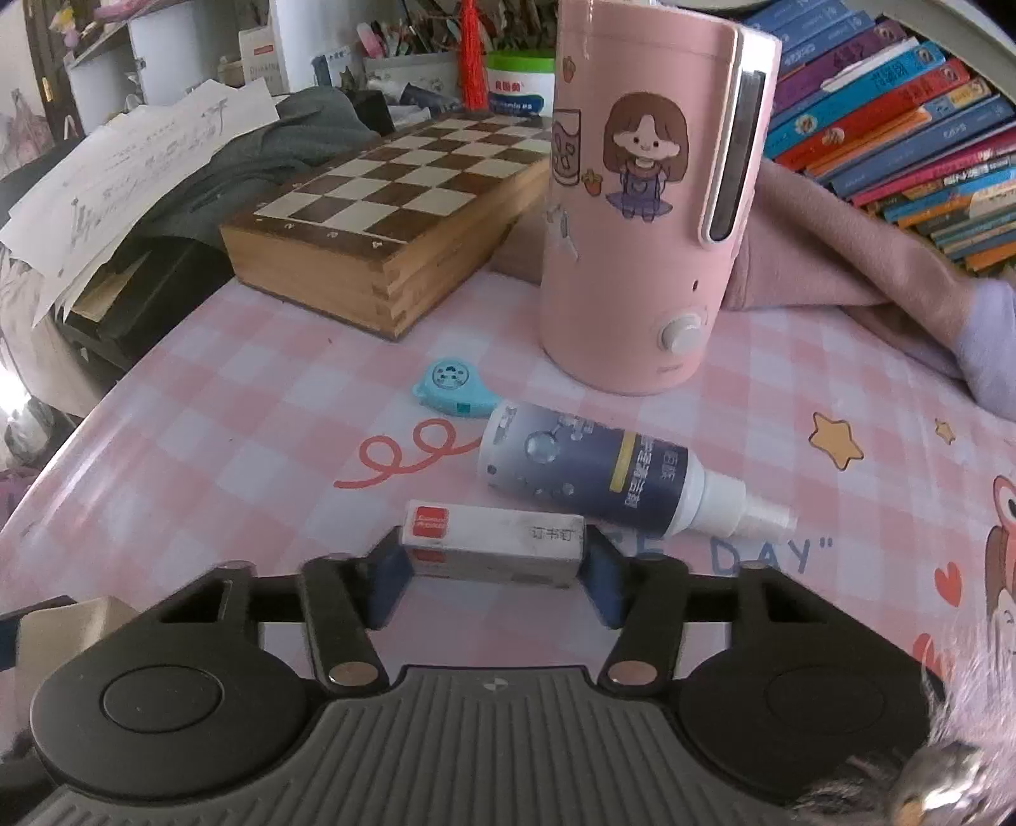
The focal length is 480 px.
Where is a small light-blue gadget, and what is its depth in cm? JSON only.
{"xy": [454, 387], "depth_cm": 20.2}
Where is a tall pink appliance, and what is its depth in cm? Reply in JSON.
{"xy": [648, 210], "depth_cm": 14.3}
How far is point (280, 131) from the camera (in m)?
0.29
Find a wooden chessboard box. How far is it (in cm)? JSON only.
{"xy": [394, 216], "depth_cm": 22.9}
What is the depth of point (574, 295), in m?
0.19
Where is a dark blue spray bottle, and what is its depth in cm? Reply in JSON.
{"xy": [590, 470], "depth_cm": 15.4}
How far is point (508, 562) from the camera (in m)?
0.12
